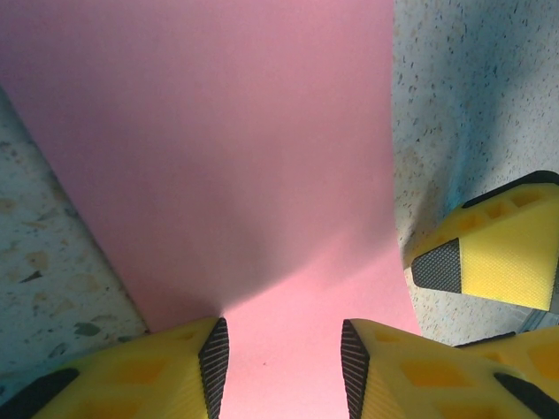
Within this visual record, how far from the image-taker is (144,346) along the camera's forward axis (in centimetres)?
7.2

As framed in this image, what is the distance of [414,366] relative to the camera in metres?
0.067

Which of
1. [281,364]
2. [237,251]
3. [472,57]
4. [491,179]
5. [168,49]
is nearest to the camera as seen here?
[168,49]

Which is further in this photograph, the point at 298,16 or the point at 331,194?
the point at 331,194

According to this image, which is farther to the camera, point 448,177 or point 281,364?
point 448,177

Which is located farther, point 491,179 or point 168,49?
point 491,179

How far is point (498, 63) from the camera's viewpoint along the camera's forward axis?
0.526ft

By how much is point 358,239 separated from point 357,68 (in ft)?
0.192

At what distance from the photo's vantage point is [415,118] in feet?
0.418

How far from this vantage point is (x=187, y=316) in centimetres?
8.6

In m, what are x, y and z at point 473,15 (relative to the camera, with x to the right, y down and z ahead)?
(0.077, -0.077, 0.134)

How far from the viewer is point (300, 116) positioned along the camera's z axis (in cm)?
9.1

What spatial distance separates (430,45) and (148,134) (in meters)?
0.105

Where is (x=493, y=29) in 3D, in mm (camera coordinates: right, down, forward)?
(93, -78, 148)

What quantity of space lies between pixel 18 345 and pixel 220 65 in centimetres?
6.7

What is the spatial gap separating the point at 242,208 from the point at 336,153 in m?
0.036

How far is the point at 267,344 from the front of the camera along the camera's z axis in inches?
4.28

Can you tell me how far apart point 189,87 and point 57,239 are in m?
0.038

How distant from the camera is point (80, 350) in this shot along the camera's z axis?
7.0 cm

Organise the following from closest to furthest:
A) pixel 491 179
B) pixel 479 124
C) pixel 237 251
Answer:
pixel 237 251, pixel 479 124, pixel 491 179

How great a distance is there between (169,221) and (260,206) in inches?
0.98

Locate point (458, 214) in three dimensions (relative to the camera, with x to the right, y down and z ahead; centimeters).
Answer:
(8.1, 0.2, 15.5)

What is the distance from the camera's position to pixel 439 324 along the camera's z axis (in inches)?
8.24
